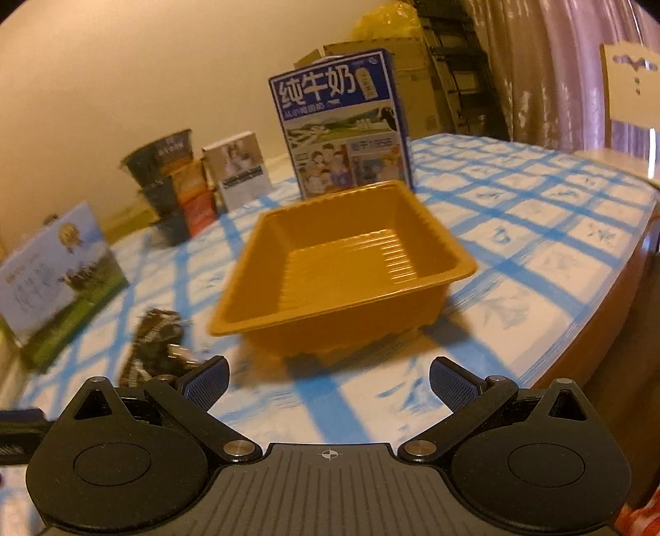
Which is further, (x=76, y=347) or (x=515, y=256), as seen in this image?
(x=76, y=347)

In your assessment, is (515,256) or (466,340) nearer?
(466,340)

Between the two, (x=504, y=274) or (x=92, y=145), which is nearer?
(x=504, y=274)

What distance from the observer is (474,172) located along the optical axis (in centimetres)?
57.9

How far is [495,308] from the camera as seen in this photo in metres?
0.253

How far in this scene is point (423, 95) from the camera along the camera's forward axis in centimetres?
91.8

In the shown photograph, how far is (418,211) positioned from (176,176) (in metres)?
0.568

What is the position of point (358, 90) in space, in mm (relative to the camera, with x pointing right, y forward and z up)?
(49, 449, 332)

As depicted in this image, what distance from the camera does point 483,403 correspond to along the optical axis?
7.1 centimetres

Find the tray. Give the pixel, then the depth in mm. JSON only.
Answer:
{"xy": [347, 264], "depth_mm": 383}

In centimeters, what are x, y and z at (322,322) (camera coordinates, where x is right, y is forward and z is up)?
(-0.5, 23.6, -2.9)

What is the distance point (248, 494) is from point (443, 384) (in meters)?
0.095

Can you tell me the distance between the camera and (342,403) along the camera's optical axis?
21.7 centimetres

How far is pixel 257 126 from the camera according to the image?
3.983 feet

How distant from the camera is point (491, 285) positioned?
0.919 ft

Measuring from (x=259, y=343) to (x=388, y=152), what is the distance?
40.9 cm

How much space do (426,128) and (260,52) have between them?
0.811 m

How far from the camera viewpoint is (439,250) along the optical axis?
257 millimetres
